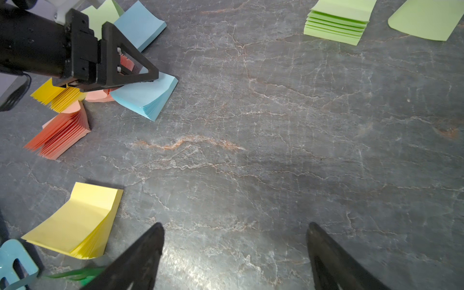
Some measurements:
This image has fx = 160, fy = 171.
Lateral shift needed to align the end effector with the thin green page at x=423, y=17 in m? Answer in JSON. Positive means left.
Answer: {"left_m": -0.257}
What's the remaining forward stroke to the thin green page at x=423, y=17 in m? Answer in JSON.
Answer: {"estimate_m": 0.208}
